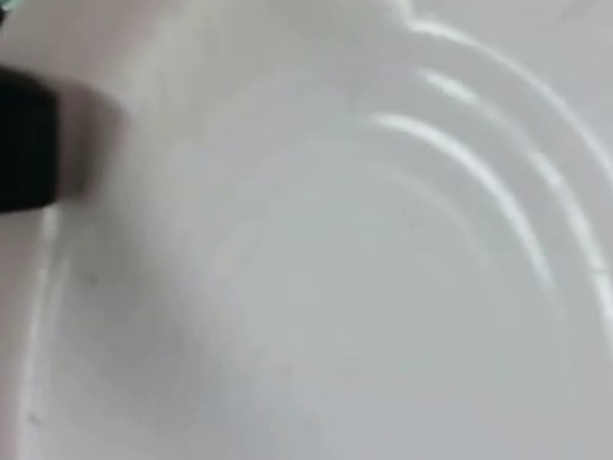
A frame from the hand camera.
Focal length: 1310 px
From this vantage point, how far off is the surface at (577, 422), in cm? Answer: approximately 16.3 cm
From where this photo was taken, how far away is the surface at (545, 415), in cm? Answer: approximately 16.6 cm
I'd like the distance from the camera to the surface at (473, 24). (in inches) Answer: approximately 7.1 in
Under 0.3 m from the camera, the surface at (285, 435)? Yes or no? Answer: yes
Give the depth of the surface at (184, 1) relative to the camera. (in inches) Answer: approximately 8.4 in
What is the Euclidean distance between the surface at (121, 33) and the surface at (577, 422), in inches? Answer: approximately 4.4 in
